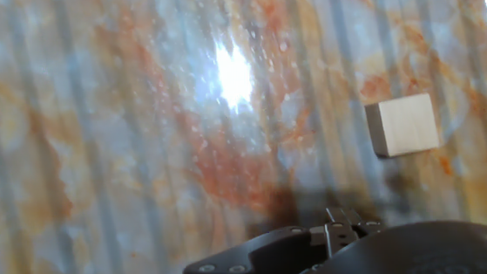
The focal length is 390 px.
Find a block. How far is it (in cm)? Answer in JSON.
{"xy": [402, 121], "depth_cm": 36.5}
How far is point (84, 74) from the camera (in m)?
0.39
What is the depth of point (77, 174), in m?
0.39
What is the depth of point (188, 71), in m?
0.40
